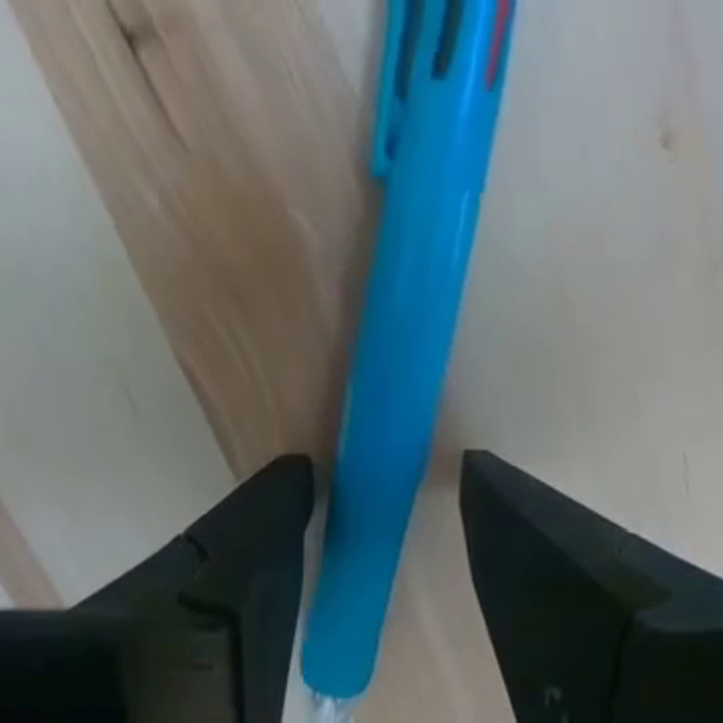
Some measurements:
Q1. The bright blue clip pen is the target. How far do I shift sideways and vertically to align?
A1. right 5 mm and up 66 mm

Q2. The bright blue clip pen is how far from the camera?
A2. 82 mm

